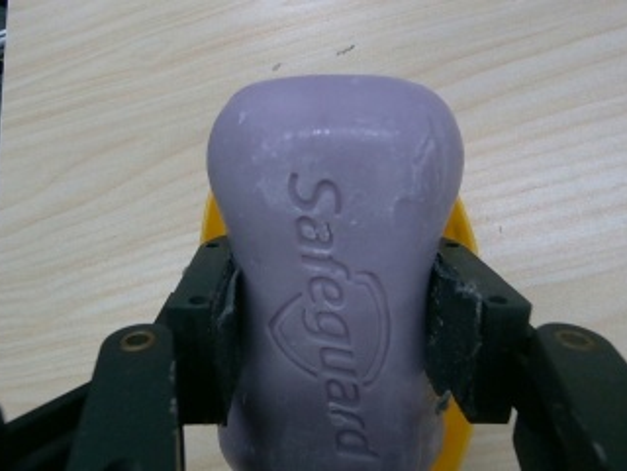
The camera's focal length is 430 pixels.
is the spot at (95, 22) nearer to camera compared to the purple soap bar at (336, 285)
Write 1 for yes and 0 for no.
0
is the spot at (565, 366) nearer to camera compared to the spot at (428, 322)
Write 1 for yes and 0 for no.
1
is the spot at (290, 346) nearer to camera compared to the spot at (130, 53)
Write 1 for yes and 0 for no.
1
is the spot at (281, 183) nearer to camera compared to the spot at (53, 197)
Write 1 for yes and 0 for no.
1
The spot at (290, 346) and the spot at (95, 22): distance? (Unit: cm) No need to be exact. Say it as you would aloud.
Twenty-three centimetres
Say how far the purple soap bar at (336, 285) is from the spot at (130, 53). (Unit: cm) No need to be exact. Say it as you would aloud.
Twenty centimetres
